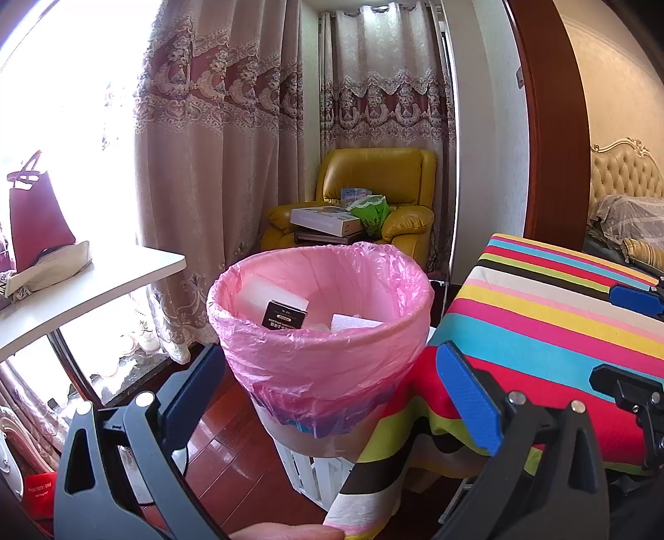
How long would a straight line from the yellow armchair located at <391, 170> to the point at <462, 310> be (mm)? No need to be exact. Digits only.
1512
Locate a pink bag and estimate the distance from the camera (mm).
<328, 353>, 172 mm
